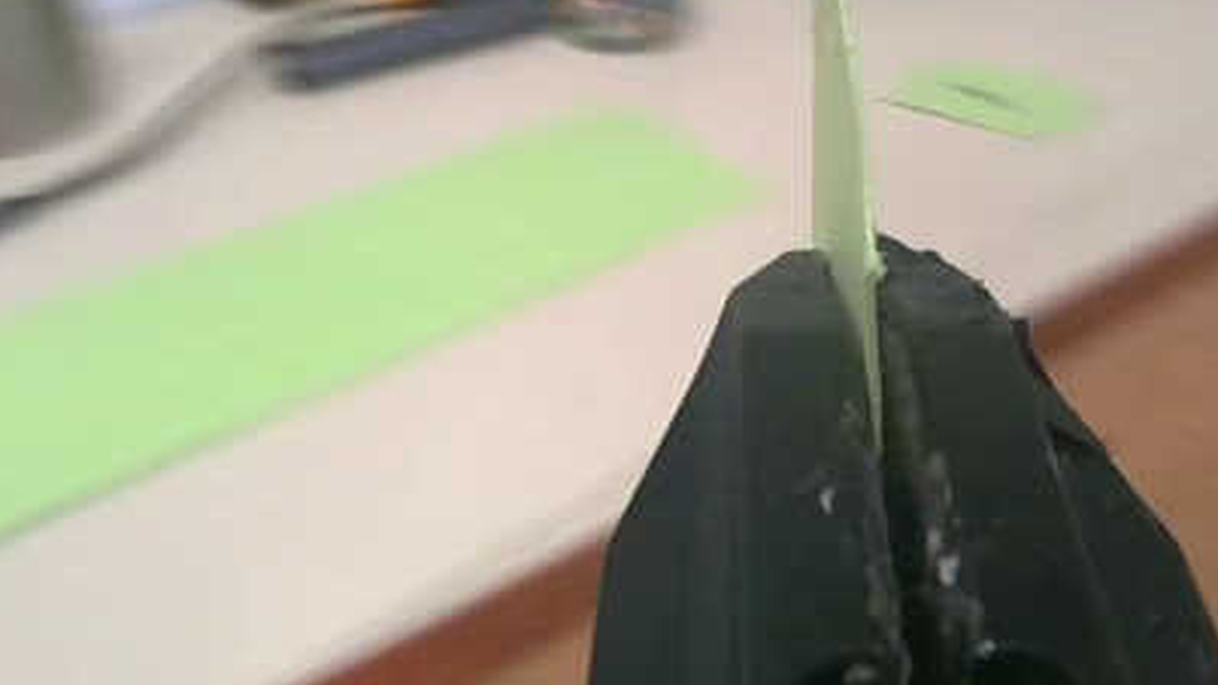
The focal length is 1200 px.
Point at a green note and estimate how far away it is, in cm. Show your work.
Position in the image: (1028, 104)
Opposite edges: (906, 76), (1089, 119)
Size in the image = √((1089 − 906)² + (119 − 76)²) = 188 px
Real size ≈ 8.2 cm
Distance = focal length × real size ÷ size in the image = 1200 × 8.2 ÷ 188 = 52.3 cm
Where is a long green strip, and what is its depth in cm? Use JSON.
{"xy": [455, 256], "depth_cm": 40.1}
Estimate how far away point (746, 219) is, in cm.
42.3
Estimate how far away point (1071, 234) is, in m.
0.41
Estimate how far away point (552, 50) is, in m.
0.57
